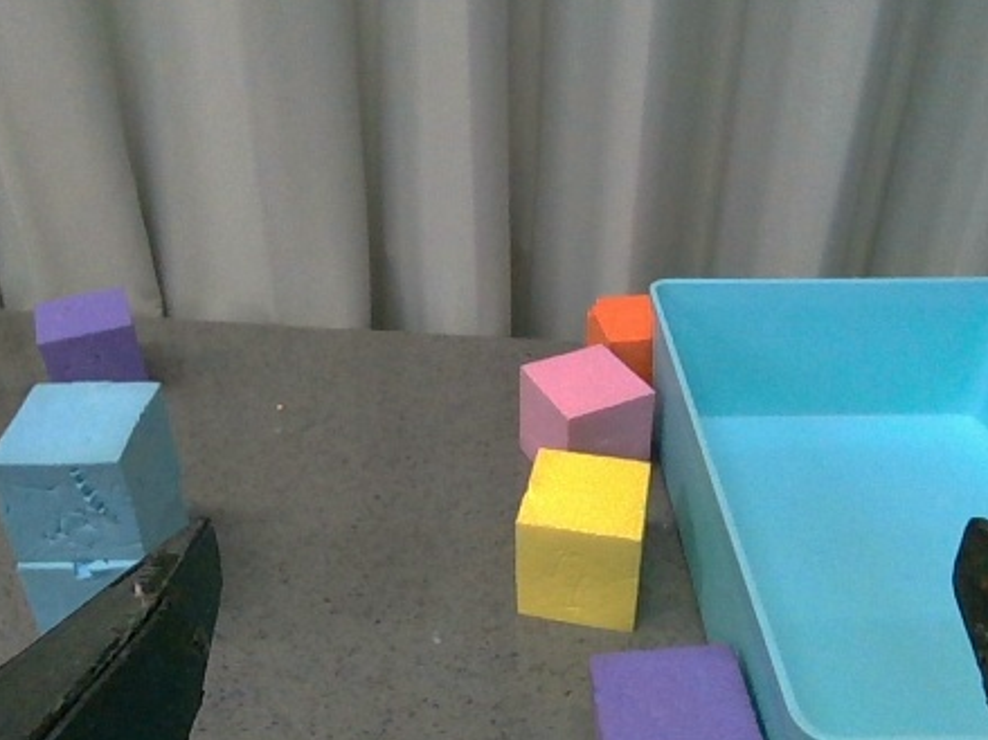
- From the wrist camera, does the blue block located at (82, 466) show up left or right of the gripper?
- left
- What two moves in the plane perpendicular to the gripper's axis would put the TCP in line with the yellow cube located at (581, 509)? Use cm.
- right: 3.2 centimeters, down: 21.3 centimeters
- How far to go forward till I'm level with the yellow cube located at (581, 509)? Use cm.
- roughly 25.3 centimeters
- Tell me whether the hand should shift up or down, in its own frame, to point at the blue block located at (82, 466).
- down
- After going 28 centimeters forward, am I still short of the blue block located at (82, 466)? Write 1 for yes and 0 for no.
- 0
